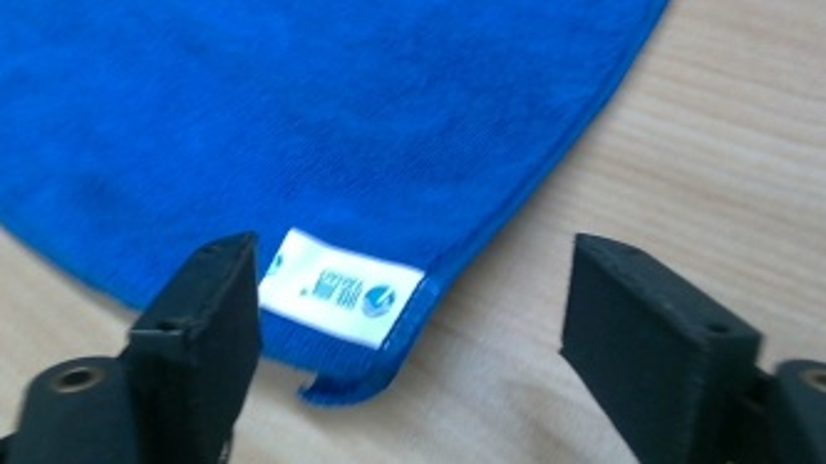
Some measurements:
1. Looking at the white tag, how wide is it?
2.1 centimeters
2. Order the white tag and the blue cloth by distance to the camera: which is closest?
the white tag
